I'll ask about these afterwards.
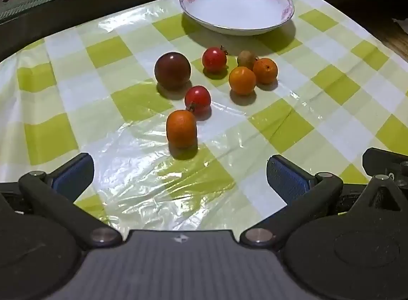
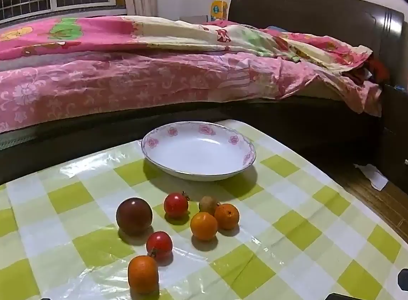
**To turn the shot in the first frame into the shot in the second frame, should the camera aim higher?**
Yes

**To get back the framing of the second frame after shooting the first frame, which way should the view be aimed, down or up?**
Up

